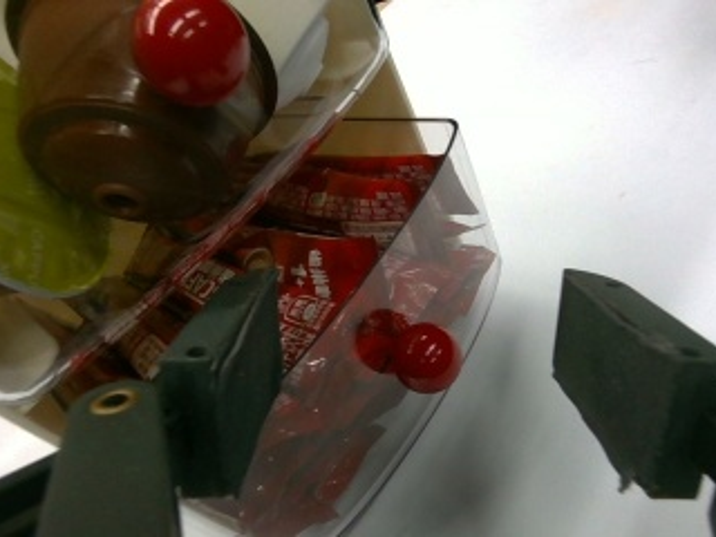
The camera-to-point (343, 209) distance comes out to 151mm.
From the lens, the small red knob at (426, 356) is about 107mm away.
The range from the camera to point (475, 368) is 175mm.
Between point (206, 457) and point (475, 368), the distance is 124mm.
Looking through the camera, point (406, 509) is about 152mm away.
